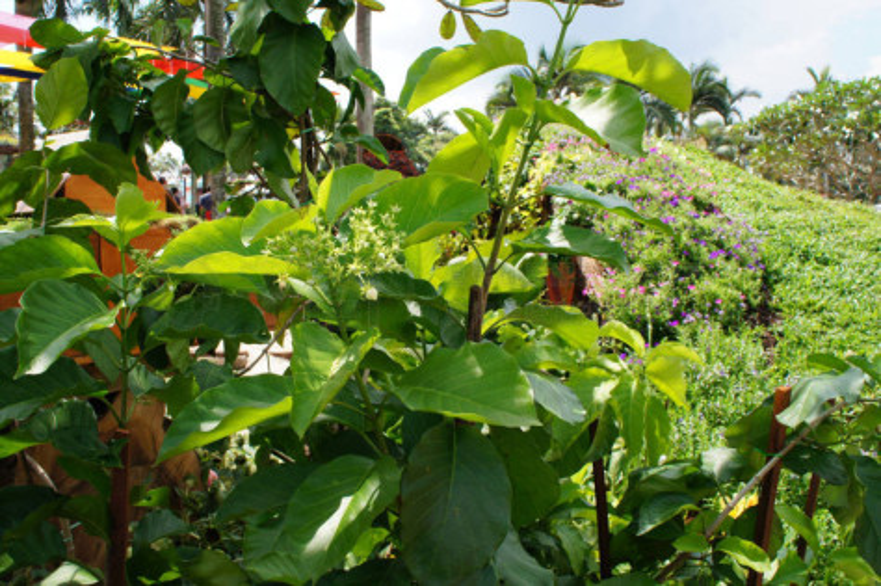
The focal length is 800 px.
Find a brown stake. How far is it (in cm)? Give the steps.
Location: (474, 313)
Opposite edges: (474, 341), (476, 285)
Size in pixels = √((476 - 474)² + (341 - 285)²) = 56 px
True size ≈ 9.4 cm
Depth = focal length × true size / size in pixels = 800 × 9.4 / 56 = 134.3 cm
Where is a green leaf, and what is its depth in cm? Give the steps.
Location: (471, 386)
Opposite edges: (400, 378), (530, 395)
Size in pixels = √((530 - 400)² + (395 - 378)²) = 131 px
True size ≈ 20.1 cm
Depth = focal length × true size / size in pixels = 800 × 20.1 / 131 = 122.7 cm
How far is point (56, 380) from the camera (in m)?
1.390
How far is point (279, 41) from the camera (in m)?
1.682
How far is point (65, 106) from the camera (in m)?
1.555
